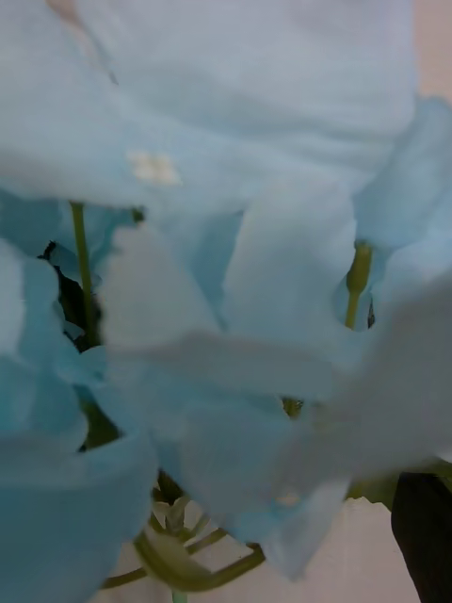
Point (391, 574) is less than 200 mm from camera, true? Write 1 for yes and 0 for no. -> 1
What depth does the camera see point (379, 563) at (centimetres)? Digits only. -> 12
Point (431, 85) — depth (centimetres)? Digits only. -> 10
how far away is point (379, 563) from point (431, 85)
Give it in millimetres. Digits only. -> 148
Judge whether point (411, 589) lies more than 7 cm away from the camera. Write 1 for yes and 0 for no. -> 1
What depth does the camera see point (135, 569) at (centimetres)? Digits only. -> 12
